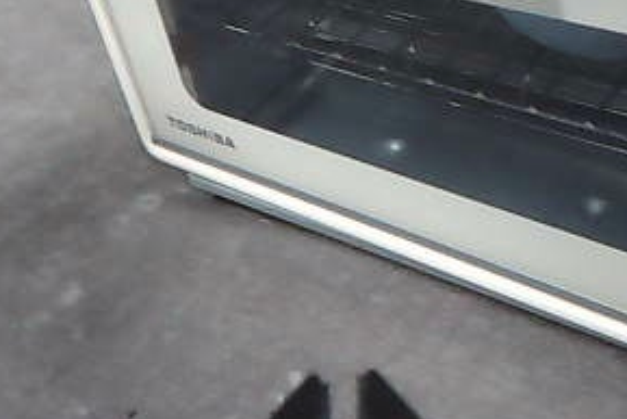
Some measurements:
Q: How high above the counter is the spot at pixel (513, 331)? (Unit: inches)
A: 0.0
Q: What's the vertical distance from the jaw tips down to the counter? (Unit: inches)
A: 8.5
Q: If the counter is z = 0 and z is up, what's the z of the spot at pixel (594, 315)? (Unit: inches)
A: 1.2
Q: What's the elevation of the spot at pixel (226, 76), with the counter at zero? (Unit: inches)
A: 3.4
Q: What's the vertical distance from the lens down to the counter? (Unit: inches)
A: 12.5
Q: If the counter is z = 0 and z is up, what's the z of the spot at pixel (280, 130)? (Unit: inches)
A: 2.6
